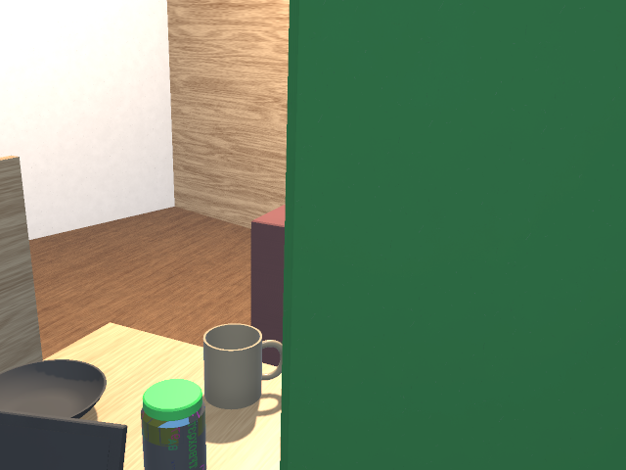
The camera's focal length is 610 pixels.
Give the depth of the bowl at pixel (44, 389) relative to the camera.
84.8 cm
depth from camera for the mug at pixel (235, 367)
81.0 cm
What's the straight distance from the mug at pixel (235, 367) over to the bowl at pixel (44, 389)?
27.3 cm
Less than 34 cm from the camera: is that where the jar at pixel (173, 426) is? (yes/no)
No
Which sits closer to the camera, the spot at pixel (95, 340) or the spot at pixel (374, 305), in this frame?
The spot at pixel (374, 305)
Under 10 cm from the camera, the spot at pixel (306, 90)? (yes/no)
No
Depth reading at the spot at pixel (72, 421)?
45.8 cm
